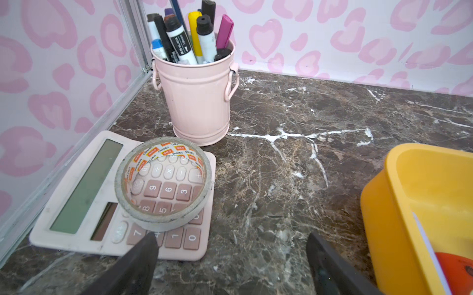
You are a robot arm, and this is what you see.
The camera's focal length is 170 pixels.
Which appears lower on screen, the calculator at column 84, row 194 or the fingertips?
the fingertips
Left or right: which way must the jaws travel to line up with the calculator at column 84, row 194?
left
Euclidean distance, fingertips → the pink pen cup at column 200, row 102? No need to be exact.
approximately 14 cm
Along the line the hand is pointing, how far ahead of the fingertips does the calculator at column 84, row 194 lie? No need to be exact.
approximately 6 cm
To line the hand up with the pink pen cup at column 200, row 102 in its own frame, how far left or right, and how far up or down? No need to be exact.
left: 4 cm, up: 4 cm
